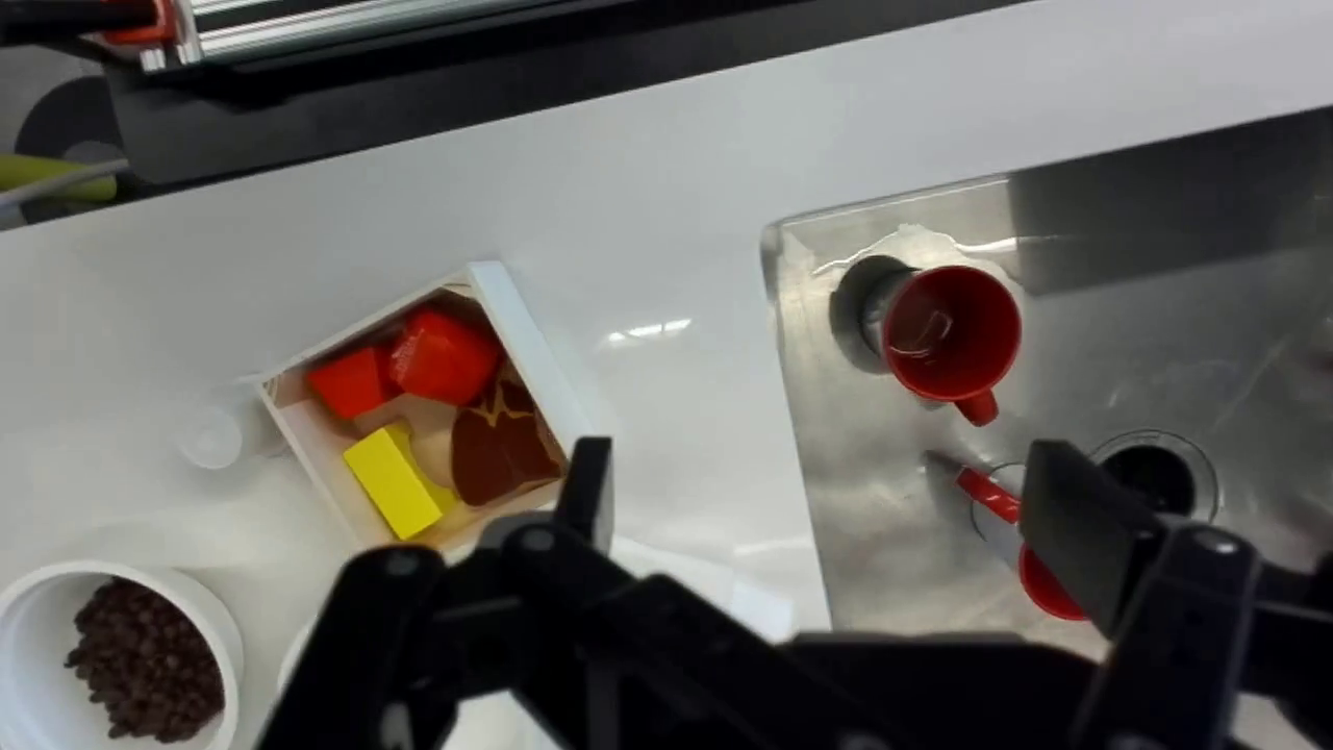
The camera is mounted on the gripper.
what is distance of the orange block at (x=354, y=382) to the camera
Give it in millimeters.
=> roughly 411 mm
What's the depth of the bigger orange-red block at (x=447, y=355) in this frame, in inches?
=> roughly 15.6 in
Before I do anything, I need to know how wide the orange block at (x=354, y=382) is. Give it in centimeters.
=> roughly 4.0 cm
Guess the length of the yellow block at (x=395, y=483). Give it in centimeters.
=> roughly 6.2 cm
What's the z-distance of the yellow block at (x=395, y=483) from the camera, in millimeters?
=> roughly 423 mm
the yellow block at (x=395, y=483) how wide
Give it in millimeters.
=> roughly 33 mm
